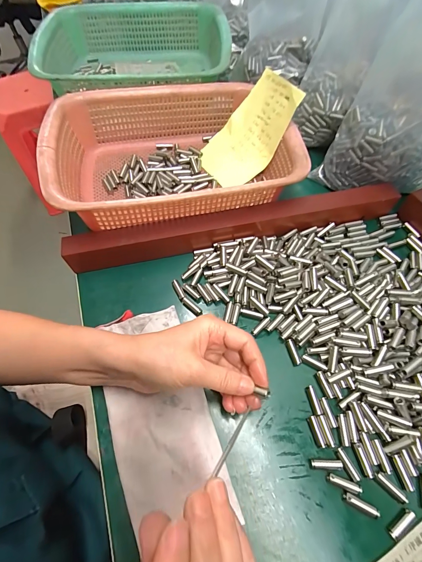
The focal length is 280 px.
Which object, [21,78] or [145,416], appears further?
[21,78]

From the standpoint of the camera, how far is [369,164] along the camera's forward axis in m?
0.34

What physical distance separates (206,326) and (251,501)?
14.1cm

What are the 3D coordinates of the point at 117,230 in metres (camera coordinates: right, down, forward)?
(-0.106, -0.058, 0.319)

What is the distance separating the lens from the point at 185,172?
1.324 ft

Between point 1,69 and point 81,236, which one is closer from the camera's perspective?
point 81,236

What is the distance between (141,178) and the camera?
0.39 m

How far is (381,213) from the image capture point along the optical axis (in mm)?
361

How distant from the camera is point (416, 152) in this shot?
0.31 metres

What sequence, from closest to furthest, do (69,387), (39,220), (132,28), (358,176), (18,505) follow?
(18,505) < (358,176) < (69,387) < (132,28) < (39,220)

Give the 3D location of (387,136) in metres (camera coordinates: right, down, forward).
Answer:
(0.196, -0.161, 0.314)

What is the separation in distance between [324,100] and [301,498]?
45.7cm

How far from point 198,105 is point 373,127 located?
240 mm

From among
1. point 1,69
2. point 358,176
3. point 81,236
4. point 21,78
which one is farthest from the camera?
point 1,69

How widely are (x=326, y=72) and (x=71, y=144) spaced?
1.188 feet

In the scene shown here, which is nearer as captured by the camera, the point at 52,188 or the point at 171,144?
the point at 52,188

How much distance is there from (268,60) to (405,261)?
347 mm

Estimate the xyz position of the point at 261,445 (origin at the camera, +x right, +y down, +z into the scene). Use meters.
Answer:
(0.043, 0.142, 0.243)

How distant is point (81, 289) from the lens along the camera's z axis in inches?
12.72

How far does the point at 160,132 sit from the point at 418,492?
1.672 feet

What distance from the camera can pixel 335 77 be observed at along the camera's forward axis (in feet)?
1.26

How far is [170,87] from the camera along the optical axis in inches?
15.60

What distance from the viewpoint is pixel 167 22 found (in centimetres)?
50.6
